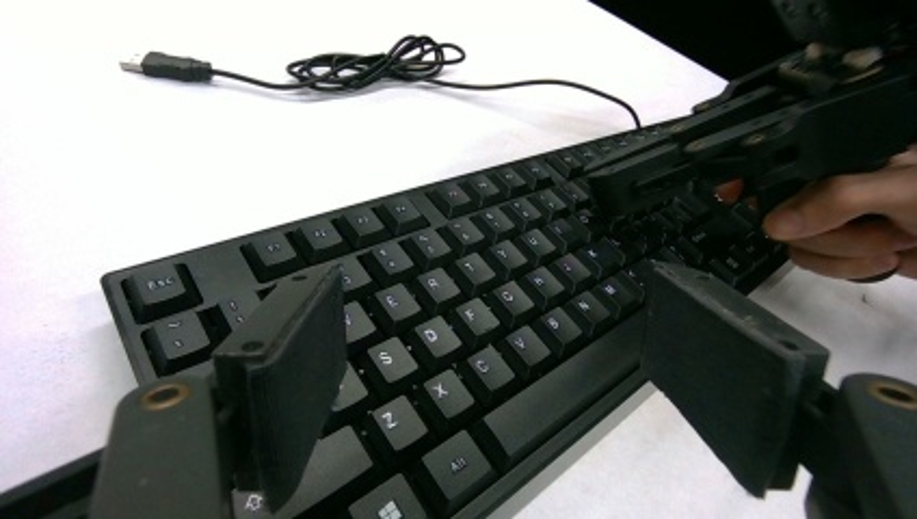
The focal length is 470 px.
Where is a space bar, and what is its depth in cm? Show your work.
Pixel: (513, 429)
Edge pixels: (555, 370), (583, 408)
Size in pixels = sqrt((583 - 555)^2 + (408 - 370)^2) = 47 px
True size: about 1.6 cm
Depth = focal length * true size / size in pixels = 470 * 1.6 / 47 = 16.0 cm
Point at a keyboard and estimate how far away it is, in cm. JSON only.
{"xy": [494, 275], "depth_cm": 19.2}
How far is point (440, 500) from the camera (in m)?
0.133
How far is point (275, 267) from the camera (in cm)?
16.8
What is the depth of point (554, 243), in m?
0.219
